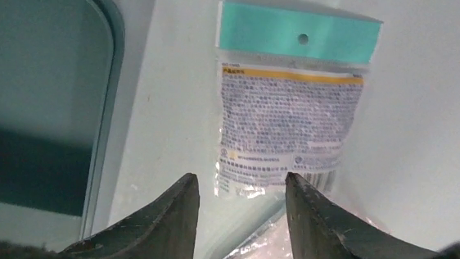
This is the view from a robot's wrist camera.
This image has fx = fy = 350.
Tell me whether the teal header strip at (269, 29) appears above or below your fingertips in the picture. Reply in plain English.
The teal header strip at (269, 29) appears above the fingertips in the picture.
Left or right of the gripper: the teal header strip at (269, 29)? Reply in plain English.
In the photo, the teal header strip at (269, 29) is found to the right of the gripper.
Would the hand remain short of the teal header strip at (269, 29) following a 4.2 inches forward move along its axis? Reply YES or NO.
NO
